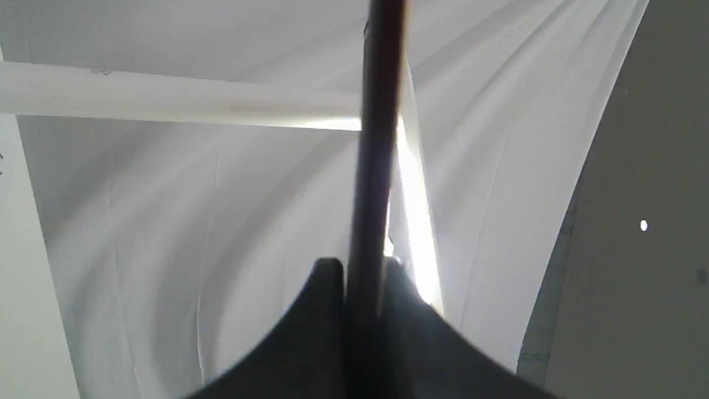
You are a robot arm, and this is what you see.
From this vantage point, how far off is the dark stick near x=375, y=166? Give it in m. Write "NOT_FOUND" for anything that's not in the picture.
Answer:
0.09 m or so.
How much distance separates the camera from the point at x=369, y=207? Give it in m.
Answer:
Close to 0.09 m.
how far away is the point at x=310, y=198 from the camera in this shot
Give it in m.
Answer:
Looks like 1.34 m.
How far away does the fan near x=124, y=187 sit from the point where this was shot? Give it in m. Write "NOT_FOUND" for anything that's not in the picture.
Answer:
NOT_FOUND
